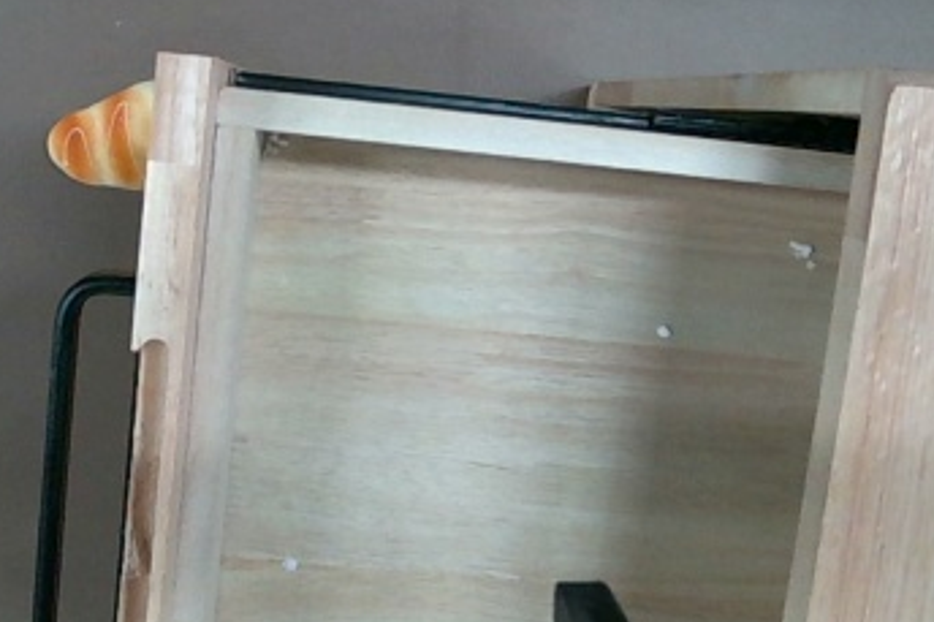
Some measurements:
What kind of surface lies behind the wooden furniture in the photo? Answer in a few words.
A plain grey-brown surface
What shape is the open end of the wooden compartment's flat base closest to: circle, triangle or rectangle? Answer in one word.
Rectangle
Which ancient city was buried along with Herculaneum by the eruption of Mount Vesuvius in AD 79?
The Roman city of Pompeii was buried by the eruption.
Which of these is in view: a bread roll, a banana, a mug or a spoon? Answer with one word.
Bread
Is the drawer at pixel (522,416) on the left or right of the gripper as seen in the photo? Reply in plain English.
Aligning the TCP with the drawer at pixel (522,416) requires a shift to the right.
